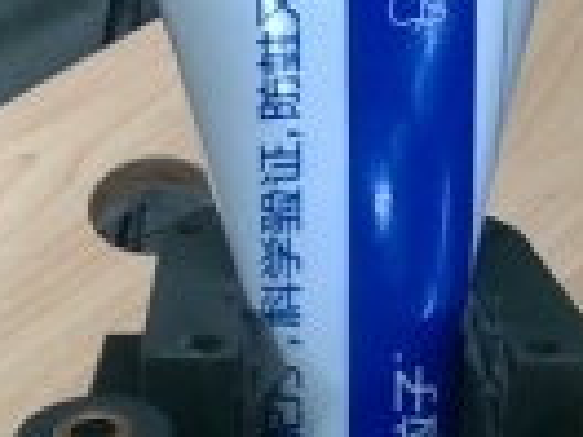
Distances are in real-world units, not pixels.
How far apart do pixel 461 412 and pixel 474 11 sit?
0.036m

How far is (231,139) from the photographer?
8.8 centimetres

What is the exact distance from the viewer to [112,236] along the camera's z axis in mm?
356

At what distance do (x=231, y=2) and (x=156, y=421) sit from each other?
0.037 m

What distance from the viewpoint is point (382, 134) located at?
3.37 inches

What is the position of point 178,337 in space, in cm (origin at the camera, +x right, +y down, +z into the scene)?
(-1.0, 1.0, 8.3)

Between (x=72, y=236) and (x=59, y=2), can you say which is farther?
(x=59, y=2)

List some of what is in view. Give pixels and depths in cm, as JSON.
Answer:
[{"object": "toothpaste tube", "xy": [377, 103], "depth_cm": 8.5}]

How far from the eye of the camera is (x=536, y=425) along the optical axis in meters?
0.080

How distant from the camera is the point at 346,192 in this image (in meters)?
0.086

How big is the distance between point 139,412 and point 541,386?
0.033 metres

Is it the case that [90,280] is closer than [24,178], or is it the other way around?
[90,280]

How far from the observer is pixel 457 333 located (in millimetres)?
90

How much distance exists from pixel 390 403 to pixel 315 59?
32 millimetres

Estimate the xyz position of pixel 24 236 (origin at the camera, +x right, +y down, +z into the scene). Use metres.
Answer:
(-0.097, 0.007, 0.346)

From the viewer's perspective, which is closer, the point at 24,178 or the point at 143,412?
the point at 143,412

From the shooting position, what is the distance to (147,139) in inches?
15.03

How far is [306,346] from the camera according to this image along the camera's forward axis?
0.088 m
